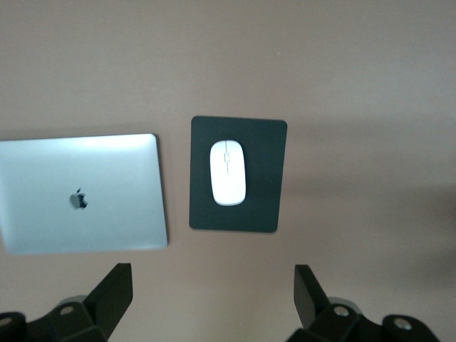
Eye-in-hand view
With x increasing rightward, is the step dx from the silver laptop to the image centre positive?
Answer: Yes.
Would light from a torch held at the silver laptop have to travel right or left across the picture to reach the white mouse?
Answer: Right.
